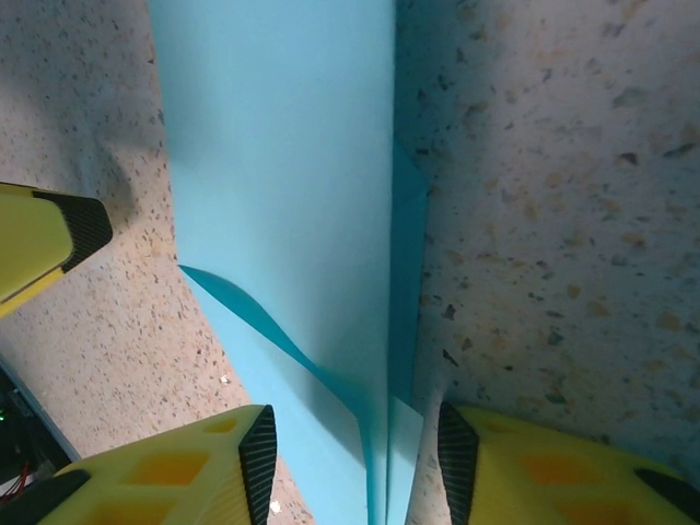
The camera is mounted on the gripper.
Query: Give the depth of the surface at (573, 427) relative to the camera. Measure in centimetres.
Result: I'd say 8 cm.
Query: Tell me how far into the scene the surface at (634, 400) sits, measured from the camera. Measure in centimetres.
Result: That's 7 cm.
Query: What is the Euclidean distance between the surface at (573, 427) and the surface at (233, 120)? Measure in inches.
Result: ~4 in
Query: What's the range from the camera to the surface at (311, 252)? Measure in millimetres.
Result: I'd say 102 mm.
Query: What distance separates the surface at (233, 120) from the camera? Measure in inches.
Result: It's 4 in away.
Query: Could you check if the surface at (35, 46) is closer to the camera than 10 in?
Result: yes
